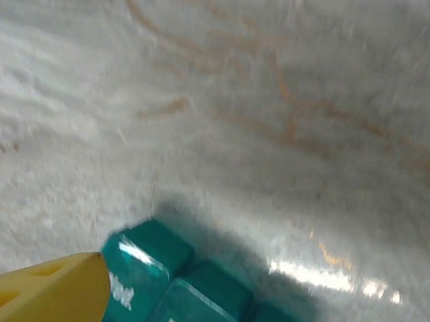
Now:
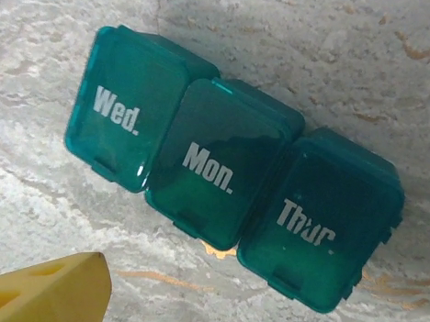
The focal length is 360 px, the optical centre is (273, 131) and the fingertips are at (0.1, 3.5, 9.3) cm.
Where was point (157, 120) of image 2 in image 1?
[146, 299]
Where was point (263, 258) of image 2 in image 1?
out of view
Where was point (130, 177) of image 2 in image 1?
out of view
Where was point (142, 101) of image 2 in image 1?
[137, 285]
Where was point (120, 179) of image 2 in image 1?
out of view
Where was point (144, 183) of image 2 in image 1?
out of view
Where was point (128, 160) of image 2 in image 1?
out of view
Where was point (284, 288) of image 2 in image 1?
out of view
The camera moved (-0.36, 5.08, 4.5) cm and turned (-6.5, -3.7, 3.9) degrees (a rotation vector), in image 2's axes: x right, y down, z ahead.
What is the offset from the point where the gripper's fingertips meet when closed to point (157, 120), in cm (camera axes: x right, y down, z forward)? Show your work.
In image 1: (146, 299)
Lens distortion: small
Without the rotation = (146, 299) rotated by (6.5, 3.7, -3.9) degrees = (186, 256)
Parallax in y = 256 − 120 = 136 px
Pixels from centre = 256 − 131 = 125 px
Depth = (focal length × move down − pixels from centre × move ahead) / parallax = (360 × 5.08 − 125 × 4.5) / 136 = (1828.8 − 562.5) / 136 = 1266.3 / 136 = 9.3 cm
Right of the camera = (x − centre x) × depth / focal length = (157 − 273) × 9.3 / 360 = -3.0 cm
Down from the camera = (y − centre y) × depth / focal length = (120 − 131) × 9.3 / 360 = -0.3 cm
Offset = (right, down, depth) − fingertips = (-3.0, -0.3, 9.3) − (0.1, 3.5, 9.3) = (-3.1, -3.8, 0.0) cm
Between the fingers? no
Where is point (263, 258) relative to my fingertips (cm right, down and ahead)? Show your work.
In image 1: out of view, so can't triangulate
Depth ≈ 9.1 cm
Right of the camera = (x − centre x) × depth / focal length = (263 − 273) × 9.1 / 360 = -0.3 cm
Down from the camera = (y − centre y) × depth / focal length = (258 − 131) × 9.1 / 360 = 3.2 cm
Offset = (right, down, depth) − fingertips = (-0.3, 3.2, 9.1) − (0.1, 3.5, 9.3) = (-0.4, -0.3, -0.2) cm
Between the fingers? yes
